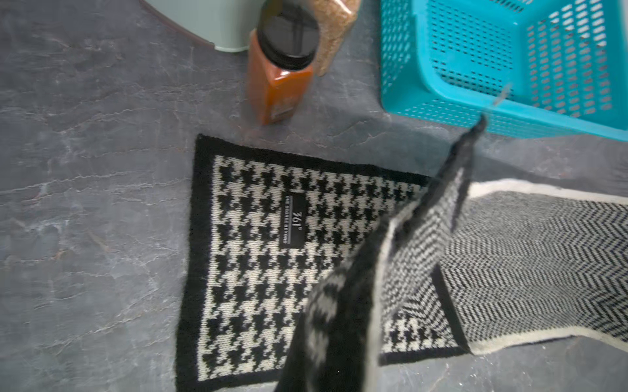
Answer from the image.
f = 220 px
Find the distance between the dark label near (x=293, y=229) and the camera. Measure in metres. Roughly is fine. Its depth is about 0.24 m.
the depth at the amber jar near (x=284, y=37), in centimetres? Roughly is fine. Around 14 cm.
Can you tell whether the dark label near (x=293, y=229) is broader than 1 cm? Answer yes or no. yes
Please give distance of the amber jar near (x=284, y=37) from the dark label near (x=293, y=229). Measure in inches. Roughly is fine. Close to 6 in.
